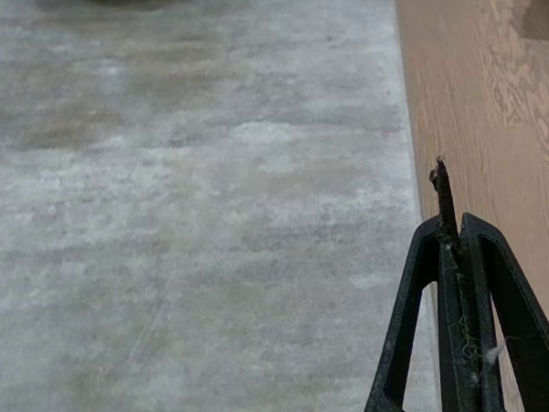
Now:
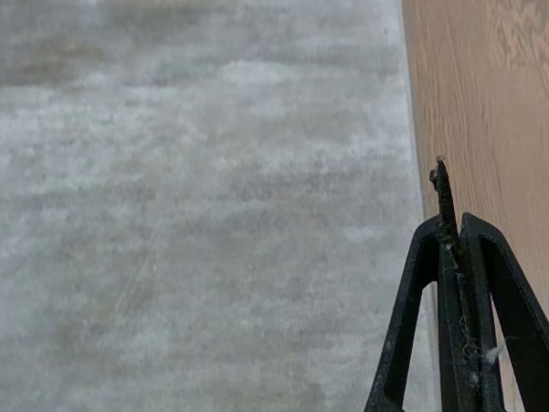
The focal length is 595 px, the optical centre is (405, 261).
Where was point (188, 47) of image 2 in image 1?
[202, 110]
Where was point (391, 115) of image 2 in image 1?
[394, 169]
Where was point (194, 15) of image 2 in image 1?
[208, 81]
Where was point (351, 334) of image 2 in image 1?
[358, 377]
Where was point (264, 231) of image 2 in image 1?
[274, 280]
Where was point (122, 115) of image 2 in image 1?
[140, 174]
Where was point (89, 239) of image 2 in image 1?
[106, 290]
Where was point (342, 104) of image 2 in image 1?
[347, 160]
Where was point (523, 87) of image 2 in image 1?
[520, 141]
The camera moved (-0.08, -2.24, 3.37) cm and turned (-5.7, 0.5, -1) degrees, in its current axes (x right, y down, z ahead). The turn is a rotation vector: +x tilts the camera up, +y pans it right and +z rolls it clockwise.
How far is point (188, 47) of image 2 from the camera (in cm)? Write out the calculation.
In image 1: (202, 110)
Lens distortion: small
With the camera's turn undone = (202, 110) rotated by (5.7, -0.5, 1) degrees = (193, 41)
Parallax in y = 41 − 47 = -6 px, too small to triangulate
Depth ≈ 124.6 cm
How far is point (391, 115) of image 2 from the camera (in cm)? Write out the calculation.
In image 1: (394, 169)
Lens distortion: small
With the camera's turn undone = (394, 169) rotated by (5.7, -0.5, 1) degrees = (391, 107)
Parallax in y = 107 − 115 = -8 px, too small to triangulate
Depth ≈ 112.6 cm
